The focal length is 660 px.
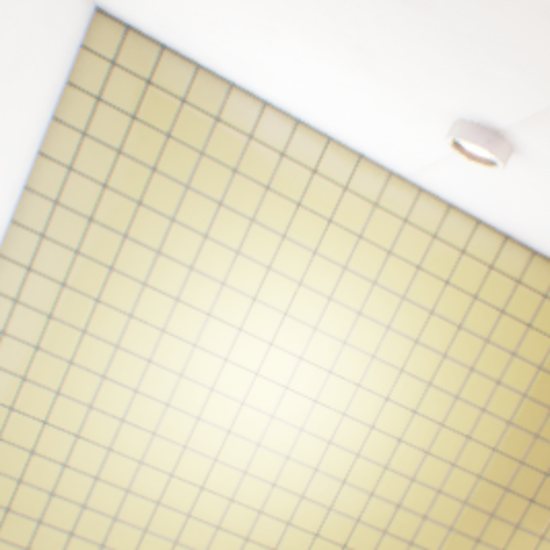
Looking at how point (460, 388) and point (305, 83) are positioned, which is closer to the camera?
point (305, 83)

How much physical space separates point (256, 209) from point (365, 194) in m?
0.74

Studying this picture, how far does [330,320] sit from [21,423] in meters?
2.23

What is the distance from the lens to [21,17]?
357 centimetres

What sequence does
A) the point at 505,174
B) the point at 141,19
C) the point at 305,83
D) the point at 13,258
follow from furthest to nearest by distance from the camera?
the point at 13,258 → the point at 141,19 → the point at 305,83 → the point at 505,174

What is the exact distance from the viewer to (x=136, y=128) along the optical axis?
453 centimetres

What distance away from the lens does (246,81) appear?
4.31 meters

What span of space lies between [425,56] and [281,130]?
2.11 m

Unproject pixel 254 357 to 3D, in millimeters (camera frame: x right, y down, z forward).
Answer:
(-130, 601, 4588)

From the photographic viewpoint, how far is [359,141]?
4.24 metres

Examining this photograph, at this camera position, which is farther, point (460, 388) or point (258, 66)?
point (460, 388)

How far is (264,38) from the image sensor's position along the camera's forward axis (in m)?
3.30

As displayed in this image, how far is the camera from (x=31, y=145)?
4.34 meters

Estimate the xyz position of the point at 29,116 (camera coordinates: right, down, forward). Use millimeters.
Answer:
(-1367, -841, 4138)

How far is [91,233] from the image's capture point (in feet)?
14.9

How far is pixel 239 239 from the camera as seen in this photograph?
15.0 feet

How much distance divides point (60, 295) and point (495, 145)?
117 inches

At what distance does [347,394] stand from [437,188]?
4.97ft

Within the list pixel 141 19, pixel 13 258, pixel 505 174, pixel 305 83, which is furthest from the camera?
pixel 13 258

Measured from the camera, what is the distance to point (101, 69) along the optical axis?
451 centimetres

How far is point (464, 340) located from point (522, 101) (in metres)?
2.51

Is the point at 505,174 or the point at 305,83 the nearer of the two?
the point at 505,174

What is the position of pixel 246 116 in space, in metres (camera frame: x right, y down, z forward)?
(-0.16, -0.96, 4.54)
